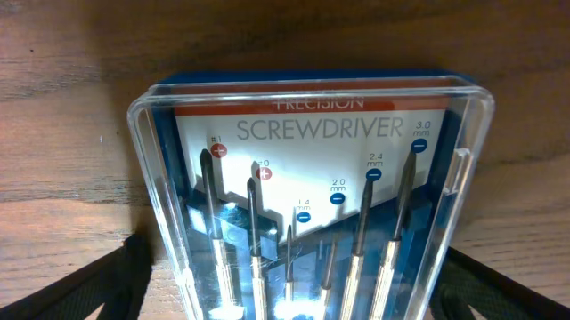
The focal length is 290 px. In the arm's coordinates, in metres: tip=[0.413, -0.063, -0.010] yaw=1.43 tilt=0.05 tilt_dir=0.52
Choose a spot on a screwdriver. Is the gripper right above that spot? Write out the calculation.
Screwdriver: pixel (408, 172)
Going straight down, the gripper lands at: (281, 264)
Error right in the picture: about 0.033 m
Error up in the picture: about 0.037 m
Picture right, in the arm's axes = (cos(yaw), sin(yaw)) = (cos(1.43), sin(1.43)) = (0.140, 0.990)
Picture up, in the arm's axes = (-sin(yaw), cos(yaw)) = (-0.990, 0.140)
Move = error right * picture right + error up * picture up = 0.033 * (0.140, 0.990) + 0.037 * (-0.990, 0.140) = (-0.032, 0.038) m
Goal = tip + move = (0.413, -0.063) + (-0.032, 0.038) = (0.381, -0.025) m
Distance to move = sqrt((-0.032)^2 + 0.038^2) = 0.050 m
Lined up (within 0.02 m)? 0.050 >= 0.02, so no
